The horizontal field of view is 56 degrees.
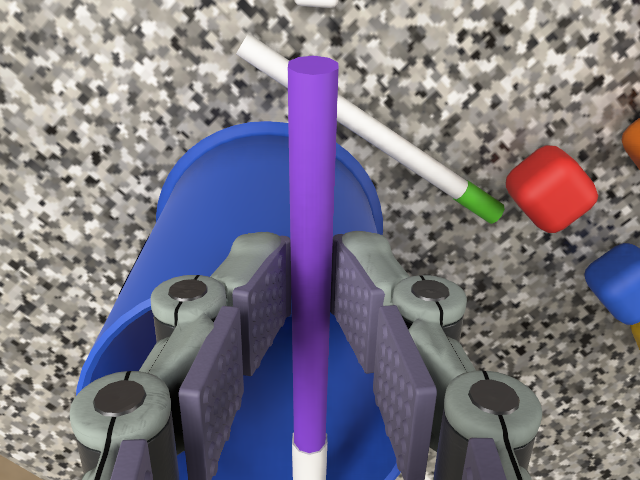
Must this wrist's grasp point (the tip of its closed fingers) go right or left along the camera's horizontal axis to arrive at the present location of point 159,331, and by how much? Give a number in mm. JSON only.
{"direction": "left", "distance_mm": 29}

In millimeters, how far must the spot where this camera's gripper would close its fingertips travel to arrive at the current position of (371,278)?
19

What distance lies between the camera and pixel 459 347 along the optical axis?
0.12 m

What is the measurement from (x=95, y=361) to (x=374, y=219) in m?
0.16

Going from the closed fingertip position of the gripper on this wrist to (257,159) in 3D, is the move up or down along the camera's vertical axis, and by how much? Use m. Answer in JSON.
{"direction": "up", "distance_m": 0.047}

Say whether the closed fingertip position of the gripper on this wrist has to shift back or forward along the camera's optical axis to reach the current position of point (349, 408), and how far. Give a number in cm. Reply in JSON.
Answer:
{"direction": "forward", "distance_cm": 9.0}

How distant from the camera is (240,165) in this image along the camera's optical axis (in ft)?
0.76

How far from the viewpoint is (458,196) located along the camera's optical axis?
276mm

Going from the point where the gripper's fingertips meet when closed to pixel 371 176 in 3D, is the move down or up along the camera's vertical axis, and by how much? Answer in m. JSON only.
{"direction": "up", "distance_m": 0.045}

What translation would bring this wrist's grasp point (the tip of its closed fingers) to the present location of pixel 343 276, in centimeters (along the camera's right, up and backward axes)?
(0.8, 0.6, -0.1)

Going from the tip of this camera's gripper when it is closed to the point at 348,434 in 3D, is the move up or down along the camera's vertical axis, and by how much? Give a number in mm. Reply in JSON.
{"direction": "down", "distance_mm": 56}

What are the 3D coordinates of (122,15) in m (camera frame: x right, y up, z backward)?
(-0.081, 0.092, -0.246)

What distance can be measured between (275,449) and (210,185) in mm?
103

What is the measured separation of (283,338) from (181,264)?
0.14m

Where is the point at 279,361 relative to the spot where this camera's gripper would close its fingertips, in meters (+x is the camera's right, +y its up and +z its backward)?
(-0.016, -0.041, -0.137)

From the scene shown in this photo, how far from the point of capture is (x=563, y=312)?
1.044 feet

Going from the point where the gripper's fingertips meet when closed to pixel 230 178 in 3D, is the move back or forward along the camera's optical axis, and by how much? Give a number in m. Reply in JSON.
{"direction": "forward", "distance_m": 0.081}

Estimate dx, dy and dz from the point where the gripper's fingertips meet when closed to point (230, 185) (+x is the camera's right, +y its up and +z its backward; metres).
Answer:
(-0.029, 0.034, -0.074)

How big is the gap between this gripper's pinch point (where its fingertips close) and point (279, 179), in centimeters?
8.7

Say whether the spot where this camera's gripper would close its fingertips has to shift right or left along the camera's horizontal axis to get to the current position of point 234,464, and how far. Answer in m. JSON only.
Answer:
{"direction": "left", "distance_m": 0.029}
